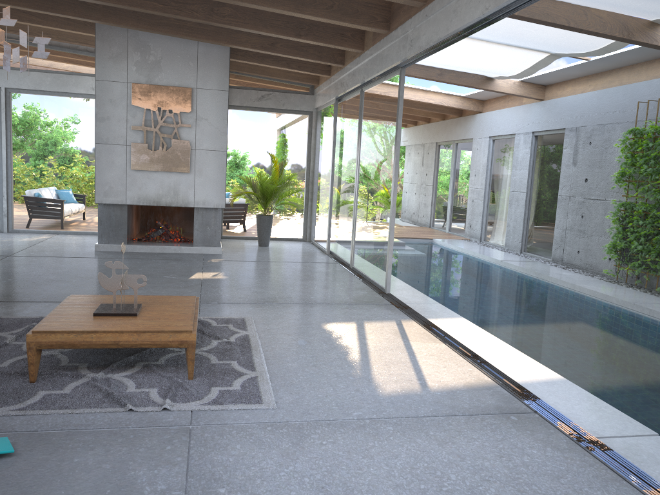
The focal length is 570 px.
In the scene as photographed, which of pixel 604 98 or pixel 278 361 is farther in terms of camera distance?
pixel 604 98

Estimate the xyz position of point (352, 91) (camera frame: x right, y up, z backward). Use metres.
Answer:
(0.35, 2.42, -8.86)

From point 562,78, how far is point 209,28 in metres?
6.35

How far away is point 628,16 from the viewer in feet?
22.4

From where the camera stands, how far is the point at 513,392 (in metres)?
3.97

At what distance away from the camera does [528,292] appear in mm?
8008

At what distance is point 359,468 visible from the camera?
2847 millimetres

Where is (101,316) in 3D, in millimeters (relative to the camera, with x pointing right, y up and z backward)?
(-1624, -488, -4062)

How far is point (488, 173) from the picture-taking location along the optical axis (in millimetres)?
13319

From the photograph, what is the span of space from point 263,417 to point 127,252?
6.56 meters

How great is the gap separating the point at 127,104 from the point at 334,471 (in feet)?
25.4

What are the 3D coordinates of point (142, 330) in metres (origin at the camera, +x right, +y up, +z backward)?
(-1.24, -0.55, -3.78)

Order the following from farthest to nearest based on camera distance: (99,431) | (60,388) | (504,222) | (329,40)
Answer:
(504,222) → (329,40) → (60,388) → (99,431)

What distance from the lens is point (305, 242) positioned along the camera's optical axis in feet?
39.1

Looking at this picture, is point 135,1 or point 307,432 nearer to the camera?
point 307,432

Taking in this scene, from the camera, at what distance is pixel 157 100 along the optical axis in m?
9.04

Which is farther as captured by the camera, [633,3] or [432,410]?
[633,3]

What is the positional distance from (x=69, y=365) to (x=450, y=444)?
2644mm

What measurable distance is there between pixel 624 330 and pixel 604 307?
4.07 ft

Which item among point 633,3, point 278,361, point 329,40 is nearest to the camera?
point 278,361

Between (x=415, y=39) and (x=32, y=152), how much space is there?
26.6ft

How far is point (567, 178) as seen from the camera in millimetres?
10324

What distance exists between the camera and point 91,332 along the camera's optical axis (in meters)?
3.71
